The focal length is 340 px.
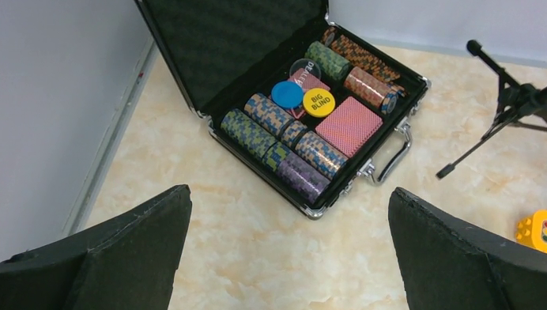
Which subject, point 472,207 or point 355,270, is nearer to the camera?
point 355,270

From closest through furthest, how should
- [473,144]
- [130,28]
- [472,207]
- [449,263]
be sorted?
[449,263] → [472,207] → [473,144] → [130,28]

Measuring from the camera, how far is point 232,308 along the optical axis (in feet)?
1.350

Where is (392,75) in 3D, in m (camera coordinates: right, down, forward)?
(0.189, -0.126, 0.534)

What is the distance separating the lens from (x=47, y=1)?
16.26 inches

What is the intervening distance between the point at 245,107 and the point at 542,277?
46.5cm

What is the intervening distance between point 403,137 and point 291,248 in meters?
0.247

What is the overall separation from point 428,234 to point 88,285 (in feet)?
0.305

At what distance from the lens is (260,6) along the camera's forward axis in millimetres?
483

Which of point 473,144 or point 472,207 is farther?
point 473,144

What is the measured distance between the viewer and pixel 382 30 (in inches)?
24.80

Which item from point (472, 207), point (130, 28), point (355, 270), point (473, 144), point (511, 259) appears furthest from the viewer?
point (130, 28)

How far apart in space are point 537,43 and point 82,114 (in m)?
0.783

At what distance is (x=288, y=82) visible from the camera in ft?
1.772

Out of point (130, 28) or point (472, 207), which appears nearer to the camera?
point (472, 207)

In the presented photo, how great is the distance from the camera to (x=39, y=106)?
16.72 inches

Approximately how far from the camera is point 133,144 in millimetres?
517

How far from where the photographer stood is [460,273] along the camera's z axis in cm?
8.4

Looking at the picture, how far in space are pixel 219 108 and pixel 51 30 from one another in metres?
0.226

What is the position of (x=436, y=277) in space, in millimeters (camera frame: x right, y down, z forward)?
(48, 36, 98)

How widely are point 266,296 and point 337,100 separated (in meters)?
0.304

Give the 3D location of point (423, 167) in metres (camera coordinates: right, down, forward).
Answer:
(0.225, 0.018, 0.502)

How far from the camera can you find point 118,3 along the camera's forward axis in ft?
1.823
